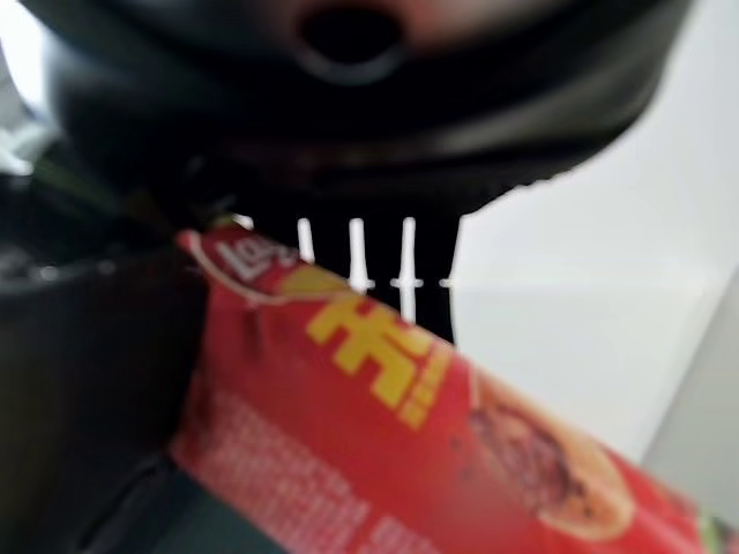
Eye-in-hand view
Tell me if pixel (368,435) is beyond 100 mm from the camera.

No

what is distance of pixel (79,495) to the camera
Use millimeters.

About 80 mm

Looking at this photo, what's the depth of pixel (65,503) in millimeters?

About 77 mm

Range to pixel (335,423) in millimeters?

About 84 mm

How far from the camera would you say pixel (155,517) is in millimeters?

About 97 mm

